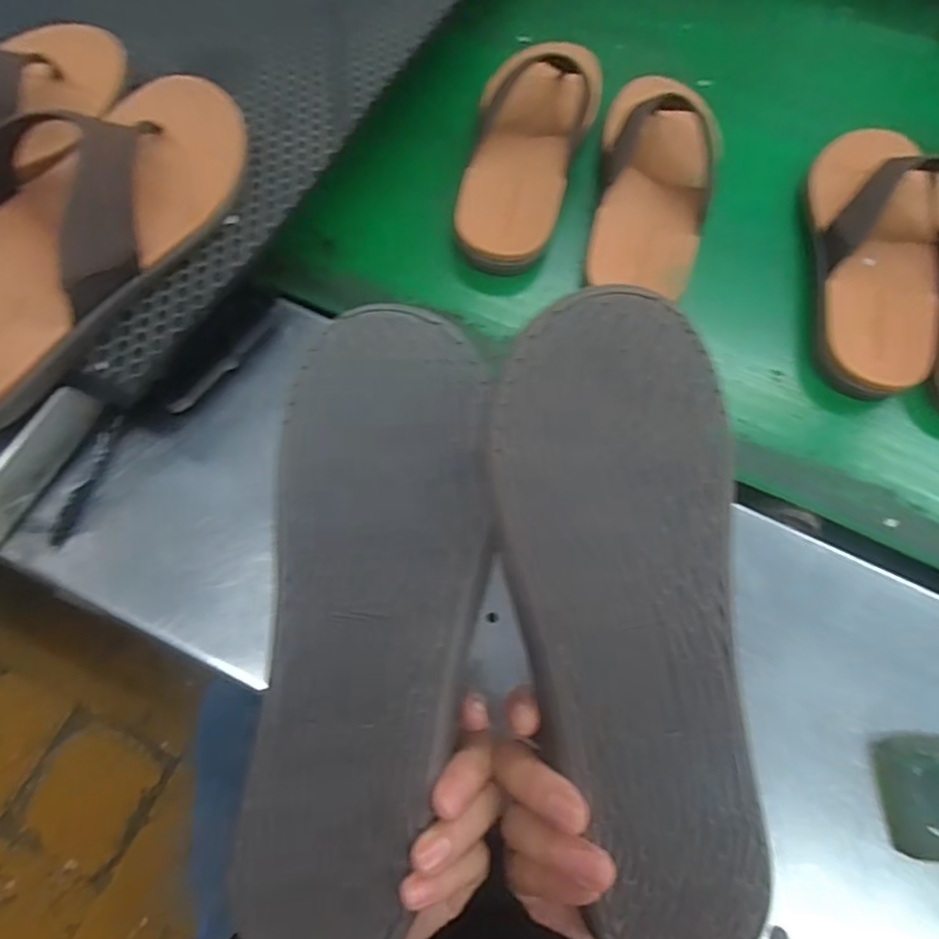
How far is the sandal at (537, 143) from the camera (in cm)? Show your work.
Opposite edges: (564, 41), (480, 267)
Physical size ≈ 21.4 cm
Size in the image = √((564 − 480)² + (267 − 41)²) = 241 px
Focal length ≈ 600 px
Depth = focal length × physical size ÷ size in the image = 600 × 21.4 ÷ 241 = 53.3 cm
